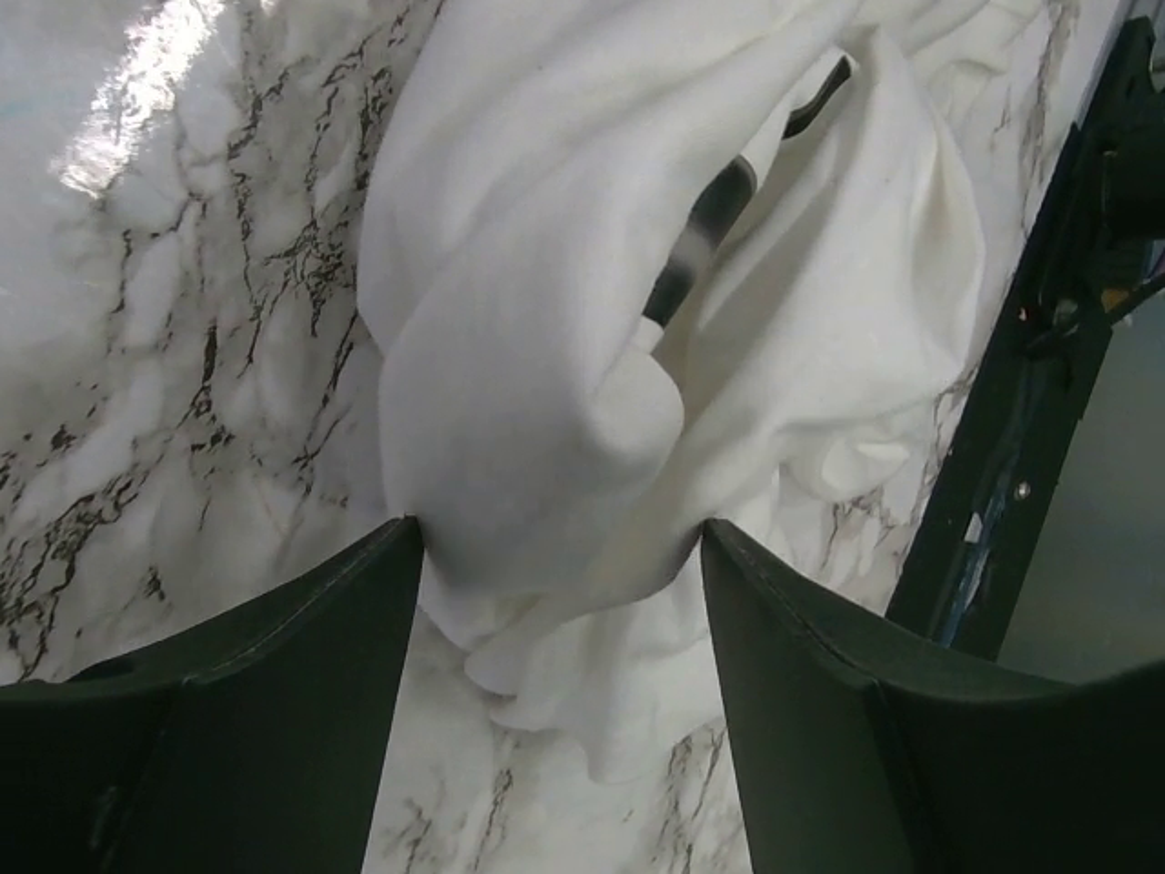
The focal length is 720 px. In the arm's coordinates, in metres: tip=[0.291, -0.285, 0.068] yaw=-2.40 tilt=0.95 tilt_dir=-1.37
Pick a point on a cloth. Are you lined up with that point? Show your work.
Cloth: at (559, 454)
Going straight down, the gripper lands at: (556, 535)
Offset right in the picture ≈ -0.016 m
Offset up in the picture ≈ 0.021 m
Picture right, in the arm's axes = (cos(yaw), sin(yaw)) = (cos(-2.40), sin(-2.40)) = (-0.737, -0.675)
Picture up, in the arm's axes = (-sin(yaw), cos(yaw)) = (0.675, -0.737)
Move = offset right · picture right + offset up · picture up = -0.016 · (-0.737, -0.675) + 0.021 · (0.675, -0.737) = (0.026, -0.005) m
Target = tip + move = (0.291, -0.285) + (0.026, -0.005) = (0.317, -0.290) m
Length of the move = √(0.026² + (-0.005)²) = 0.026 m
Lined up (within 0.02 m)? 0.026 ≥ 0.02, so no
